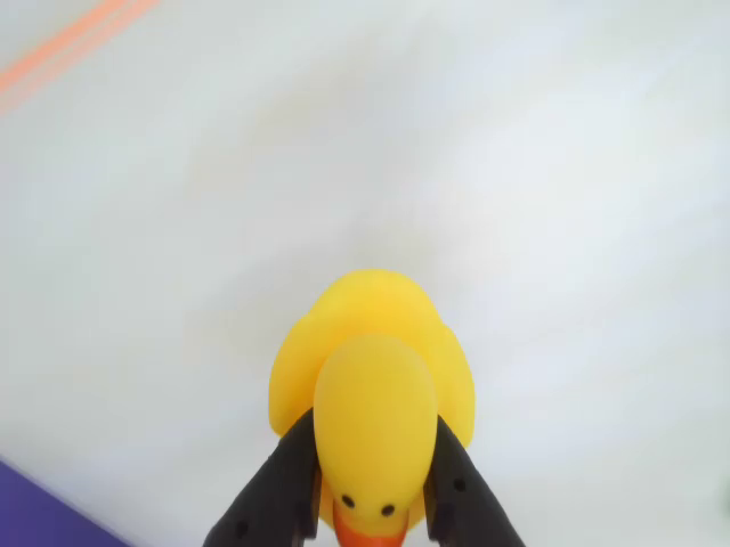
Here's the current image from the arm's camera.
The distance from the camera to the spot at (252, 262) is 218 mm.
The distance from the camera to the spot at (136, 284) is 228 mm.
The distance from the camera to the spot at (173, 325) is 224 mm.
The distance from the camera to the spot at (236, 307) is 219 mm.
The distance from the camera to the spot at (598, 468) is 198 mm.
The distance from the camera to the spot at (252, 337) is 217 mm.
A string stretched from the spot at (252, 262) to the spot at (252, 337) would measure 42 mm.
